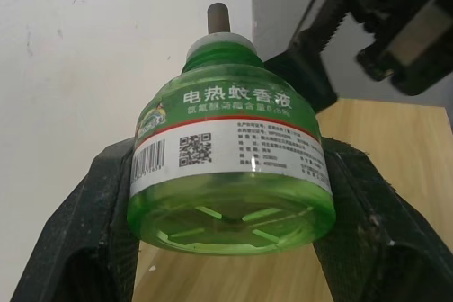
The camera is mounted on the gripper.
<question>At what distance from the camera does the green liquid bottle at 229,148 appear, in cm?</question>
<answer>6.1 cm.</answer>
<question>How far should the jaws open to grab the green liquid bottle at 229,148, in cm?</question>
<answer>3.9 cm.</answer>
